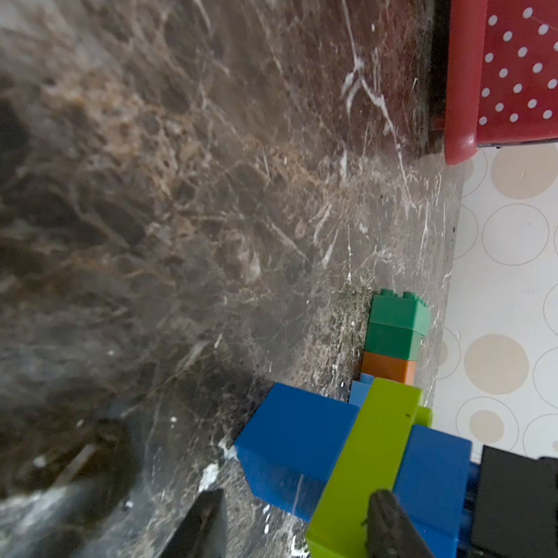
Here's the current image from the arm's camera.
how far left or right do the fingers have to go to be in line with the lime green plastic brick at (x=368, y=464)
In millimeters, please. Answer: Right 24 millimeters.
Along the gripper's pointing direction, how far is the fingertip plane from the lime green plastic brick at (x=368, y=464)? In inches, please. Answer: Approximately 0.8 inches.
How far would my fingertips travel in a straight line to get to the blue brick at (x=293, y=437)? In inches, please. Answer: Approximately 1.4 inches.
